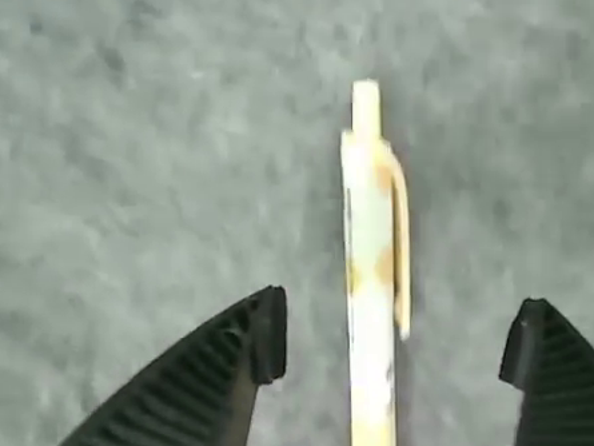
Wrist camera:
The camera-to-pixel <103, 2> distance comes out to 13 centimeters.
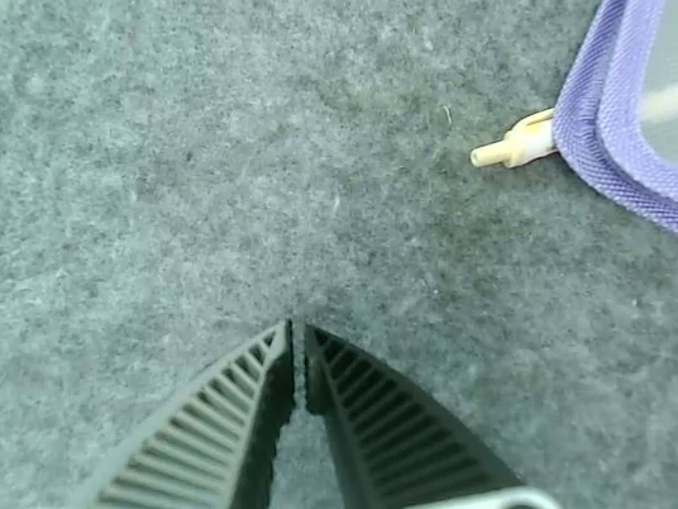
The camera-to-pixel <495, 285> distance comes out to 16 centimeters.
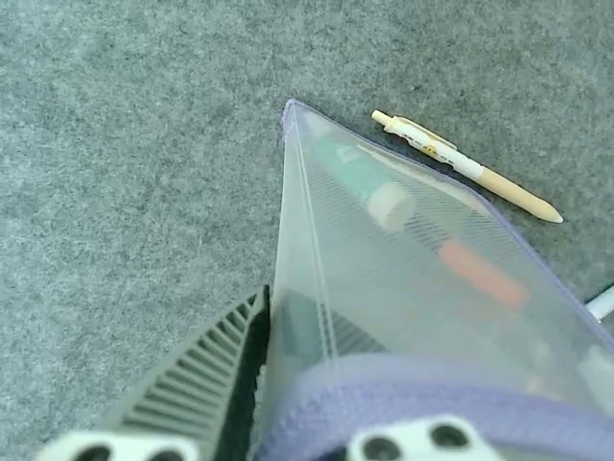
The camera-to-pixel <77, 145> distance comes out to 23 centimeters.
